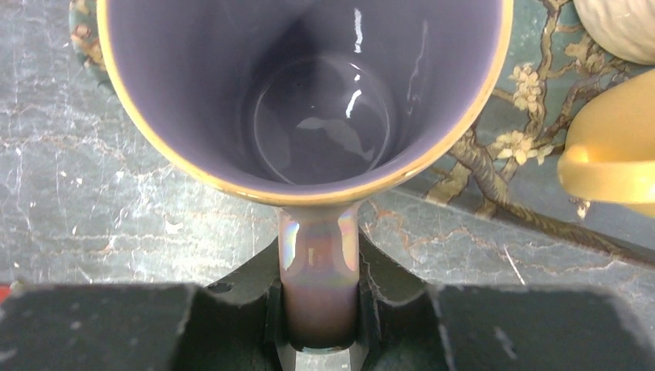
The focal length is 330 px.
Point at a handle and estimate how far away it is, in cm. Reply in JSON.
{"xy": [319, 237], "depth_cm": 8.4}
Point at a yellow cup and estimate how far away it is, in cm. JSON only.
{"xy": [605, 165], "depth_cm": 11.4}
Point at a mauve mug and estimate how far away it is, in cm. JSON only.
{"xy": [303, 98], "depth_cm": 16.3}
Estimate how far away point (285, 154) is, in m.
0.16
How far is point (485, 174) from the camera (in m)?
0.20
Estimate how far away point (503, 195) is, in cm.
20.1
